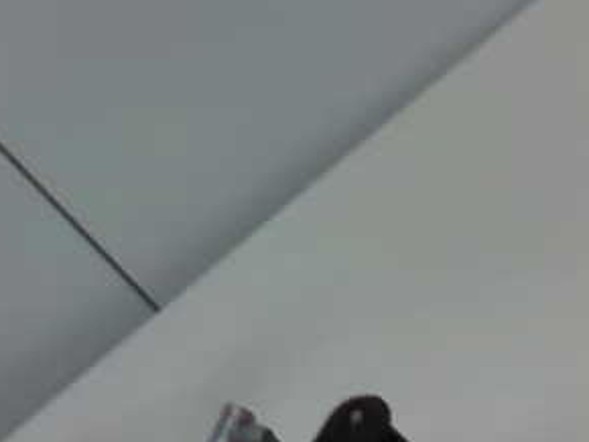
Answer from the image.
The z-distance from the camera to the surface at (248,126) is 74.2 cm.
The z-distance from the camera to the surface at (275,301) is 69.6 cm.
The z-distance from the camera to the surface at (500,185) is 65.1 cm.
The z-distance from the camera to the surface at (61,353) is 77.0 cm.
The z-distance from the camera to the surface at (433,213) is 66.7 cm.
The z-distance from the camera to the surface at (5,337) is 75.3 cm.
